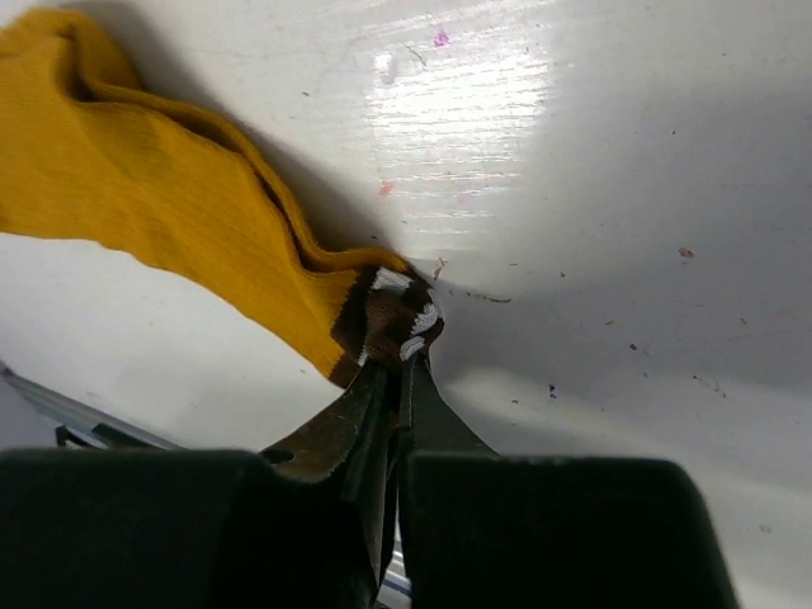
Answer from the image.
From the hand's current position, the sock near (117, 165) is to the left.
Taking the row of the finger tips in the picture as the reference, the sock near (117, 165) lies above it.
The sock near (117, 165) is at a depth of 6.3 inches.
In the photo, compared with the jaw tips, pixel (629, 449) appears lower.
